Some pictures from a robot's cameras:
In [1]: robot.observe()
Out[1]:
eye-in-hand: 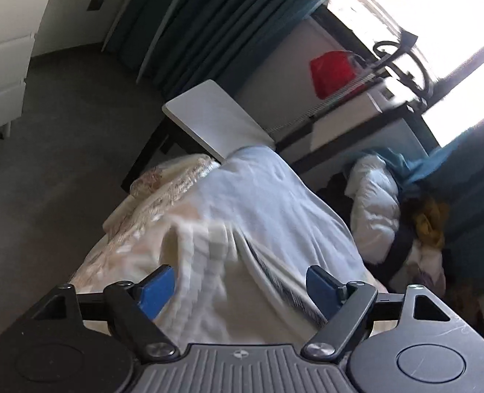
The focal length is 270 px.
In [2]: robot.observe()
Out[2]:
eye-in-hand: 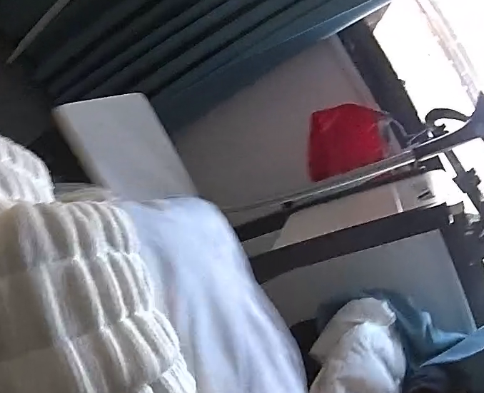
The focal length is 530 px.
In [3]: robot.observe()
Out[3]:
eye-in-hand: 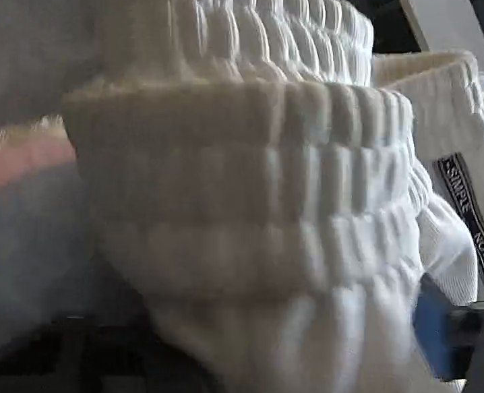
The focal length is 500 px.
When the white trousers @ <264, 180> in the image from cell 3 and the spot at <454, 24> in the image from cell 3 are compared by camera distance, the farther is the spot at <454, 24> in the image from cell 3.
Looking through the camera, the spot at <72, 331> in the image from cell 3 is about 9 cm away.
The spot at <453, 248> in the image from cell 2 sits 169 cm from the camera.
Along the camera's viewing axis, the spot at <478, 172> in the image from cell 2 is 123 cm out.
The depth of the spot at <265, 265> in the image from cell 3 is 9 cm.
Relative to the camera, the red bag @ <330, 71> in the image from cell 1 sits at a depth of 107 cm.
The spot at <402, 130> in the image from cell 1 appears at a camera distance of 131 cm.
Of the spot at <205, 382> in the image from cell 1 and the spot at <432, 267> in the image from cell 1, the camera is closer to the spot at <205, 382> in the image from cell 1.
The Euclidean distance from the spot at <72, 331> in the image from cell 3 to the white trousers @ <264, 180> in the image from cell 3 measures 5 cm.
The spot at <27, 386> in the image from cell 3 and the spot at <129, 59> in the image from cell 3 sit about 6 cm from each other.
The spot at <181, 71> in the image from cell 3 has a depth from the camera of 9 cm.
